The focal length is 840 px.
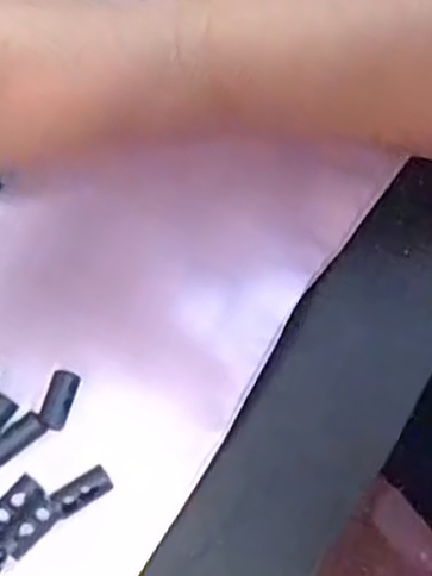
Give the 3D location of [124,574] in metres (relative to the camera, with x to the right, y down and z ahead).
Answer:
(-0.027, 0.087, 0.271)

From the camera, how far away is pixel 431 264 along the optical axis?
314 millimetres

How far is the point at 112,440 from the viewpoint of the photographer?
0.946 ft

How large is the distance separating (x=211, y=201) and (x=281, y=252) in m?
0.031

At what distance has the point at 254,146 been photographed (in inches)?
11.00

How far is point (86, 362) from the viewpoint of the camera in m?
0.299

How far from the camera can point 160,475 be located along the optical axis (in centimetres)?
27.9

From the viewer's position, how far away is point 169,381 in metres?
0.287

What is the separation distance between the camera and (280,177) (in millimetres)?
289

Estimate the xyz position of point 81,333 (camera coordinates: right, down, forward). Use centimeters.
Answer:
(-4.5, 1.5, 30.2)

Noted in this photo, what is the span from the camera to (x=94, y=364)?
29.8 centimetres

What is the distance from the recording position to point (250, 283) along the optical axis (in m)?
0.294

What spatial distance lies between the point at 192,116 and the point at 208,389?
8.8 cm

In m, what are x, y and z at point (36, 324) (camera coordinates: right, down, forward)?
(-0.061, 0.012, 0.307)

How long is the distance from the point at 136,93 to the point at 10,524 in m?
0.138
